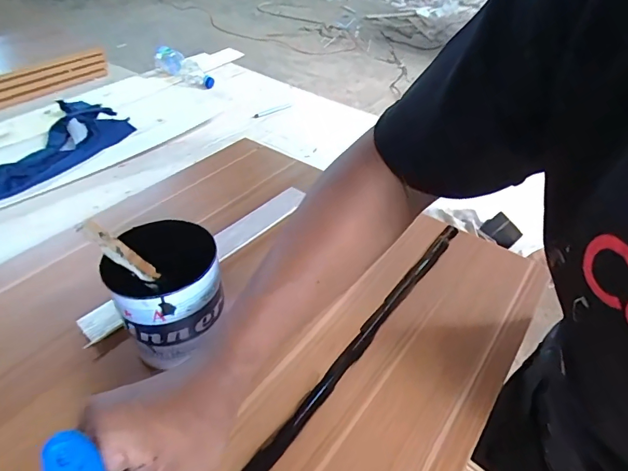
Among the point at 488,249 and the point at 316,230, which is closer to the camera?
the point at 316,230

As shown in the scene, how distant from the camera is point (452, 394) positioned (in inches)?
17.33

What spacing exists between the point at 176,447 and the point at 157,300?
16.0cm

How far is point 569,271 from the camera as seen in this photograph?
0.846 ft

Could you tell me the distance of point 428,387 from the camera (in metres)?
0.446

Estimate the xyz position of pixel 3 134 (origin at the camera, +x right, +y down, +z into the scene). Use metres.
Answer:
(-0.826, -0.268, 1.091)

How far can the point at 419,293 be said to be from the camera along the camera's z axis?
1.814 ft

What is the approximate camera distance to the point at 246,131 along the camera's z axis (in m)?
1.156

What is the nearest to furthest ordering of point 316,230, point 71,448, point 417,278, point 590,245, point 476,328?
point 71,448 → point 590,245 → point 316,230 → point 476,328 → point 417,278

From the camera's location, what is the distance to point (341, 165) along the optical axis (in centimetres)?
36.5

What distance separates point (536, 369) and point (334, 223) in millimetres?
259

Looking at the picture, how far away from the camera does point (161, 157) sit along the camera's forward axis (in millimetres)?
1028

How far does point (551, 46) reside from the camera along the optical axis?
217 millimetres

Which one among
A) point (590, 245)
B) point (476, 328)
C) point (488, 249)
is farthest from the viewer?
point (488, 249)

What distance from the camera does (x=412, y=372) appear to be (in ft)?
1.504

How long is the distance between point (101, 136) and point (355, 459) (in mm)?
1032

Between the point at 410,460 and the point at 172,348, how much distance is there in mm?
261

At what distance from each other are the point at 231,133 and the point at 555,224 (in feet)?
3.217

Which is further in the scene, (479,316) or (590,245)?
(479,316)

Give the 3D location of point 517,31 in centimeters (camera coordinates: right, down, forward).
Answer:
(11.5, -11.6, 23.3)

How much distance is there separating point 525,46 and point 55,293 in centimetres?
58.2

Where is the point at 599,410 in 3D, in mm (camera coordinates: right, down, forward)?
(196, 120, 282)

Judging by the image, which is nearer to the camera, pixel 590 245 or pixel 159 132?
pixel 590 245
